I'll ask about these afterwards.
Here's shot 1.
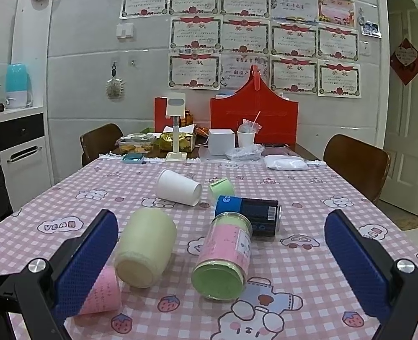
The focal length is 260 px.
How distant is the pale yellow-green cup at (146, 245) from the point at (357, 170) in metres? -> roughly 0.809 meters
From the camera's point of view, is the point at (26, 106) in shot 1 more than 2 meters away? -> no
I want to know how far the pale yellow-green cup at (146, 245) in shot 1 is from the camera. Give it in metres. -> roughly 0.319 meters
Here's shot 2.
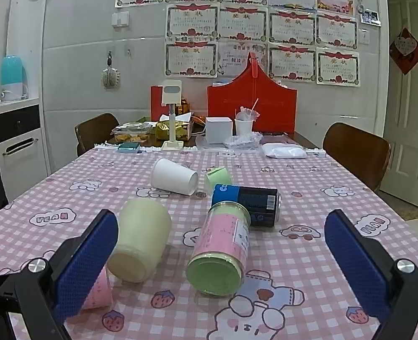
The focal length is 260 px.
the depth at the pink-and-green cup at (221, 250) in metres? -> roughly 0.279 meters
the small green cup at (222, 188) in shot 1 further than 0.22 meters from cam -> yes
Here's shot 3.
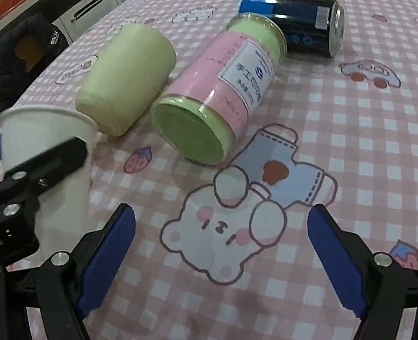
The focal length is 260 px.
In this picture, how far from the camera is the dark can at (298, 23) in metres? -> roughly 0.217 meters
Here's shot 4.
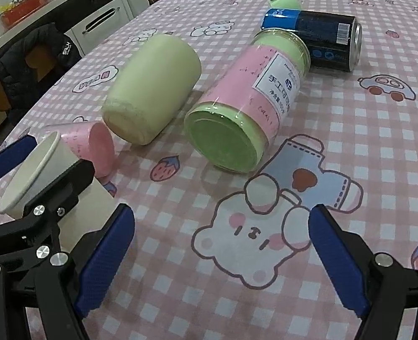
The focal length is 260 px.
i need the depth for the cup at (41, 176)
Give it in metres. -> roughly 0.123 meters
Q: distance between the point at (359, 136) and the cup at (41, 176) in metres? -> roughly 0.242 meters
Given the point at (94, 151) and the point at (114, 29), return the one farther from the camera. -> the point at (114, 29)
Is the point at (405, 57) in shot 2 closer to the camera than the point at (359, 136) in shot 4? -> no
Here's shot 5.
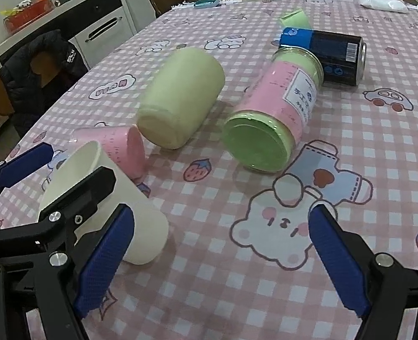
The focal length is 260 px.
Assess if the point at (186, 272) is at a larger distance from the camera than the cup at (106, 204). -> yes
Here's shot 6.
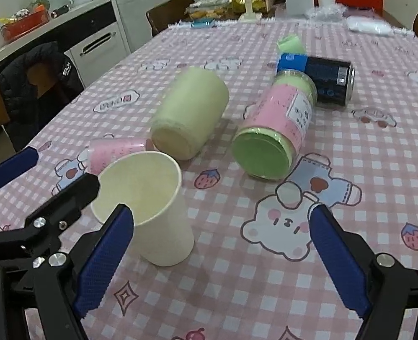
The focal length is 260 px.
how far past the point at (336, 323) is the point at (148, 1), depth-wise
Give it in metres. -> roughly 1.100 meters
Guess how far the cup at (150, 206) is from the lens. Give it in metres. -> roughly 0.233 meters
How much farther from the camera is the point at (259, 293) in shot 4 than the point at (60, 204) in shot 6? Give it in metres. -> 0.027 meters
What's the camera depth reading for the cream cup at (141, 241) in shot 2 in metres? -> roughly 0.298 meters
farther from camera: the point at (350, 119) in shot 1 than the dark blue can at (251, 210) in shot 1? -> yes
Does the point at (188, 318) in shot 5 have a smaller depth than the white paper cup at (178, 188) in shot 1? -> yes
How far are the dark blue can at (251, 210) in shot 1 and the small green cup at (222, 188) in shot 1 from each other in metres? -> roughly 0.129 meters
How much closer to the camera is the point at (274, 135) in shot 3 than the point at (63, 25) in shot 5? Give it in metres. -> 0.818 meters
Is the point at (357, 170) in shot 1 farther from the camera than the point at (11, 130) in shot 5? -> no
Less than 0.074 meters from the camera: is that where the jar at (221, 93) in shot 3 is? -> no
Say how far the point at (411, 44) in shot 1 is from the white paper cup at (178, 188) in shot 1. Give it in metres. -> roughly 2.357 meters
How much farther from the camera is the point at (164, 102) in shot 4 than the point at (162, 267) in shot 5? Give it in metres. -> 0.034 meters
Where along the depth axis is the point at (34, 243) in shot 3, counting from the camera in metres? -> roughly 0.079 meters
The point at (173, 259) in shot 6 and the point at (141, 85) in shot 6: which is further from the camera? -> the point at (141, 85) in shot 6
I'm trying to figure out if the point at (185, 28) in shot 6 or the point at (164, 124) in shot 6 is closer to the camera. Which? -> the point at (164, 124) in shot 6
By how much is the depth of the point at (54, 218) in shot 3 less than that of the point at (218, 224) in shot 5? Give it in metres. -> 0.094 meters
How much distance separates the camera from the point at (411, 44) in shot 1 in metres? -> roughly 1.547 meters
